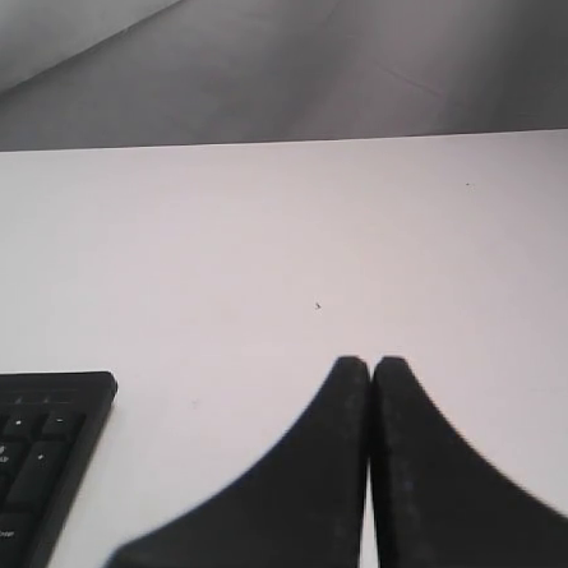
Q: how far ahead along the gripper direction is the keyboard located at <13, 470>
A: 15.0 centimetres.
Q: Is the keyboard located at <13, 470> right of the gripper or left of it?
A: Left.
